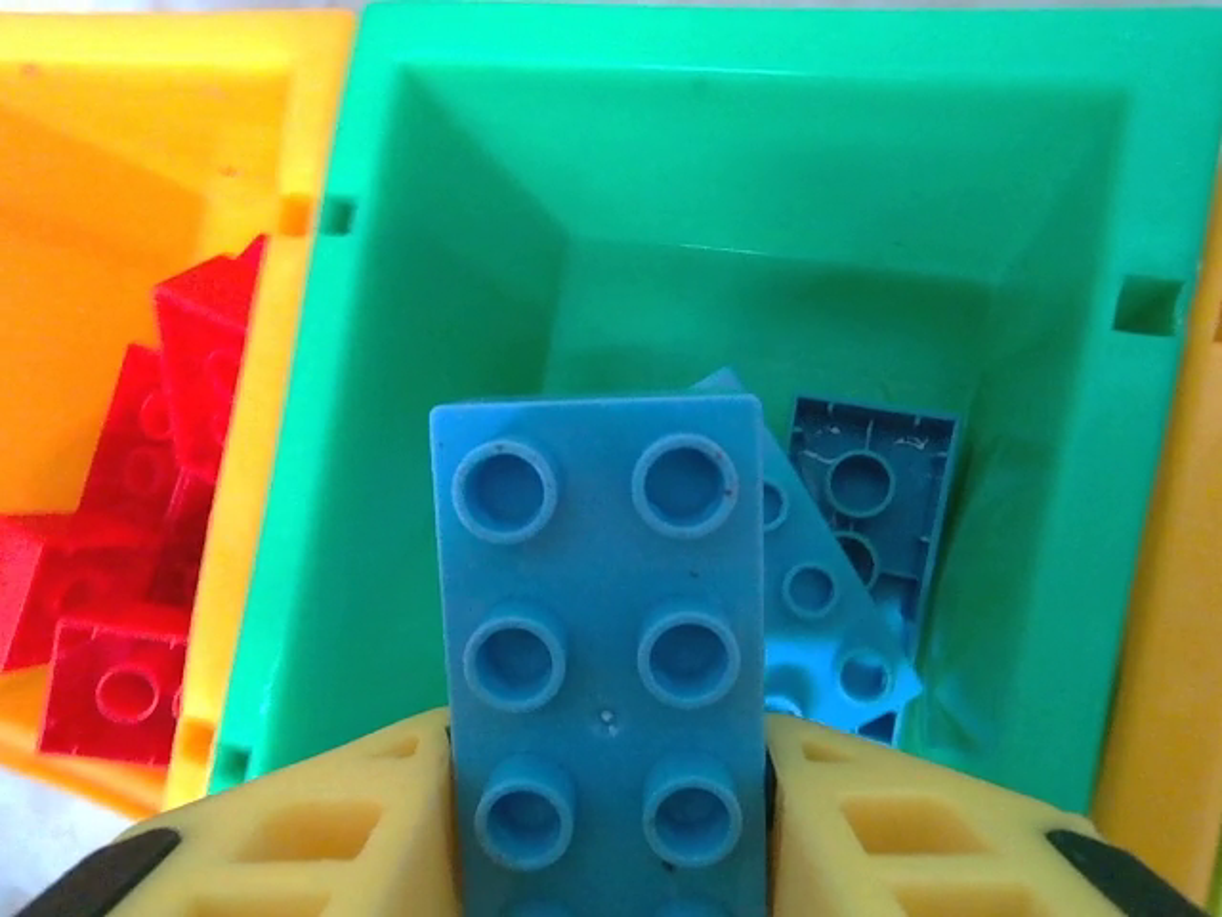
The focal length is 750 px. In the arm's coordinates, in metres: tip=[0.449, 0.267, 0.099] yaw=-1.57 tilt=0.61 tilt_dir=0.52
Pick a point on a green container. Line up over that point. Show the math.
Green container: pixel (940, 211)
Going straight down, the gripper lands at: (616, 750)
Gap right in the picture ~ 0.043 m
Gap up in the picture ~ 0.081 m
Picture right, in the arm's axes = (cos(yaw), sin(yaw)) = (cos(-1.57), sin(-1.57)) = (0.001, -1.000)
Picture up, in the arm's axes = (-sin(yaw), cos(yaw)) = (1.000, 0.001)
Move = gap right * picture right + gap up * picture up = 0.043 * (0.001, -1.000) + 0.081 * (1.000, 0.001) = (0.081, -0.043) m
New position = tip + move = (0.449, 0.267) + (0.081, -0.043) = (0.530, 0.224) m
Length of the move = sqrt(0.081**2 + (-0.043)**2) = 0.092 m
Already lined up (within 0.02 m)? 0.092 >= 0.02, so no
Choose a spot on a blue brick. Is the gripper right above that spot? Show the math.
Blue brick: pixel (600, 524)
Going straight down, the gripper lands at: (616, 750)
Gap right in the picture ~ 0.006 m, ignoring height (the point only appears left of the landing spot because of the viewpoint)
Gap up in the picture ~ 0.028 m
Picture right, in the arm's axes = (cos(yaw), sin(yaw)) = (cos(-1.57), sin(-1.57)) = (0.001, -1.000)
Picture up, in the arm's axes = (-sin(yaw), cos(yaw)) = (1.000, 0.001)
Move = gap right * picture right + gap up * picture up = 0.006 * (0.001, -1.000) + 0.028 * (1.000, 0.001) = (0.028, -0.006) m
New position = tip + move = (0.449, 0.267) + (0.028, -0.006) = (0.477, 0.261) m
Length of the move = sqrt(0.028**2 + (-0.006)**2) = 0.029 m
Lined up (within 0.02 m)? 0.029 >= 0.02, so no
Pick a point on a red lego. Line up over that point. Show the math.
Red lego: pixel (121, 654)
Going straight down, the gripper lands at: (616, 750)
Gap right in the picture ~ -0.129 m
Gap up in the picture ~ -0.002 m
Picture right, in the arm's axes = (cos(yaw), sin(yaw)) = (cos(-1.57), sin(-1.57)) = (0.001, -1.000)
Picture up, in the arm's axes = (-sin(yaw), cos(yaw)) = (1.000, 0.001)
Move = gap right * picture right + gap up * picture up = -0.129 * (0.001, -1.000) + (-0.002) * (1.000, 0.001) = (-0.002, 0.129) m
New position = tip + move = (0.449, 0.267) + (-0.002, 0.129) = (0.447, 0.396) m
Length of the move = sqrt((-0.002)**2 + 0.129**2) = 0.129 m
Already lined up (within 0.02 m)? 0.129 >= 0.02, so no
